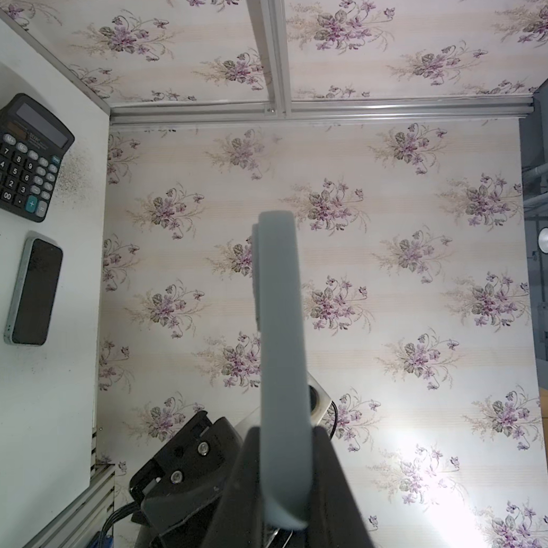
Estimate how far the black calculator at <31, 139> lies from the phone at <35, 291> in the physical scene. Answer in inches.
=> roughly 8.3 inches
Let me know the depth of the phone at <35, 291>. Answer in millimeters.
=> It's roughly 543 millimeters from the lens.
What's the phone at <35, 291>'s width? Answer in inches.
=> I'd estimate 2.5 inches.
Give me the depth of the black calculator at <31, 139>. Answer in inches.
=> 20.3 inches.
